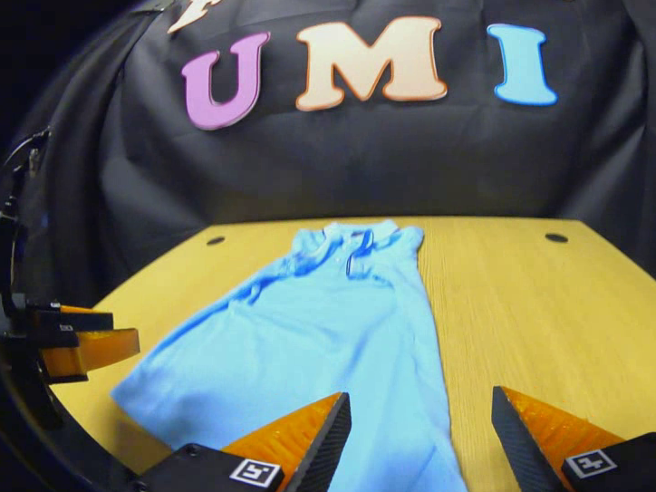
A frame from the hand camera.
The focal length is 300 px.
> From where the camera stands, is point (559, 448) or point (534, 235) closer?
point (559, 448)
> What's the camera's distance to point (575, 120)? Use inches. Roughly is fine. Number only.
18
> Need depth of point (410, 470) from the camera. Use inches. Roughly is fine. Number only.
6
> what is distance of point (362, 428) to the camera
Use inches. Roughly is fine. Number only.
8
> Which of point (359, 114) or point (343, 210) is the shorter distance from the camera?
point (359, 114)
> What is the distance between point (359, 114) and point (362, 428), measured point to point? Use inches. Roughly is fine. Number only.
27
